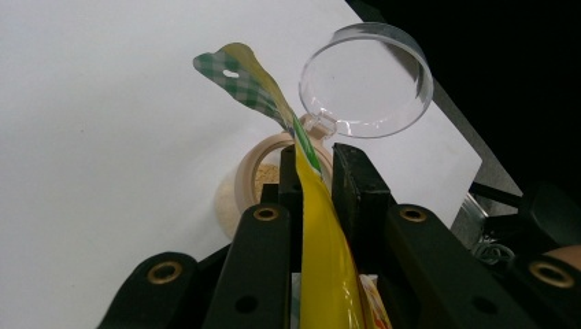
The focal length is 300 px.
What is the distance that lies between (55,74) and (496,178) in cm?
171.5

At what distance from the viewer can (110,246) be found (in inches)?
9.06

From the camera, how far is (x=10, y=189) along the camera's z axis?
214mm

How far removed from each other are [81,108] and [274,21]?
0.745ft

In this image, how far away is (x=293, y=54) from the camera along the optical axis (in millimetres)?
354

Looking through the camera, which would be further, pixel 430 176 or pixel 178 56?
pixel 430 176

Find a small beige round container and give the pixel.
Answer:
[256,173]

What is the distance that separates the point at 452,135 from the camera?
436mm

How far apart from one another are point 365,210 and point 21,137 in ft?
0.884

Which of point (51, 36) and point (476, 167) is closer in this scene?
point (51, 36)

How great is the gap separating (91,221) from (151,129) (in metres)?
0.089

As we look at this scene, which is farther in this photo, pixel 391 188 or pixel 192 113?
pixel 391 188

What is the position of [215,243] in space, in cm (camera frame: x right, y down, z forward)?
(-6.6, 7.0, 26.4)

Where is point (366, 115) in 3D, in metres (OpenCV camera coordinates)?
(0.053, -0.034, 0.208)

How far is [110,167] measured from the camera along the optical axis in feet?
0.799

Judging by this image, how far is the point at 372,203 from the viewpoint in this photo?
0.079m

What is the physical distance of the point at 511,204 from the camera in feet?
4.135

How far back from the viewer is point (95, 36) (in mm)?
265

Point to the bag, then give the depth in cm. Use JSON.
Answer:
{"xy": [322, 233], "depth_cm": 8.0}
